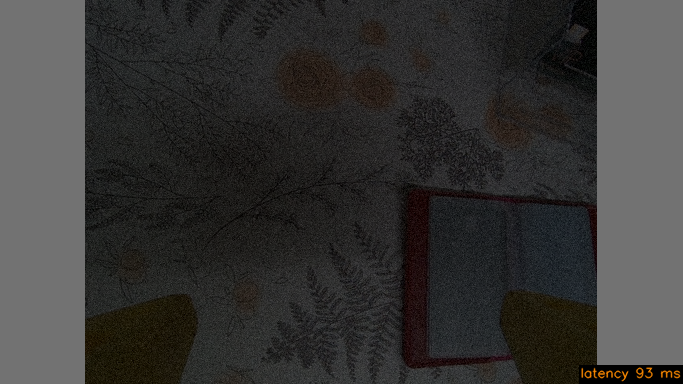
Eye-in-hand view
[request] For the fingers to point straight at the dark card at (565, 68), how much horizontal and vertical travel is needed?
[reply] right: 14.3 centimetres and up: 5.7 centimetres
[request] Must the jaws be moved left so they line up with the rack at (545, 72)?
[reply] no
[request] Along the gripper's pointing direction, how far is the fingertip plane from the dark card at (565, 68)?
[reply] approximately 14.9 centimetres
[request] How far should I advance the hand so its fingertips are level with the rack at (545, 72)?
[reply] approximately 15.0 centimetres
